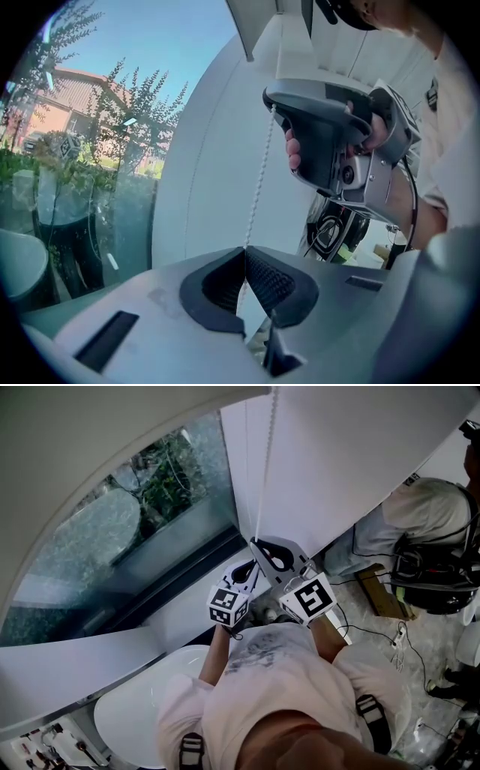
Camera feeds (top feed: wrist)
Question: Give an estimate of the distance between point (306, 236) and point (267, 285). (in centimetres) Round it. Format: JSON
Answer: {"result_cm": 61}

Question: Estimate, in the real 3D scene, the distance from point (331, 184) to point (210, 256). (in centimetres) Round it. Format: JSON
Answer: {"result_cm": 14}

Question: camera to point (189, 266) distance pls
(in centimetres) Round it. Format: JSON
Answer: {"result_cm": 6}

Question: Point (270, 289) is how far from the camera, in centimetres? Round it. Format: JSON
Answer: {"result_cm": 7}

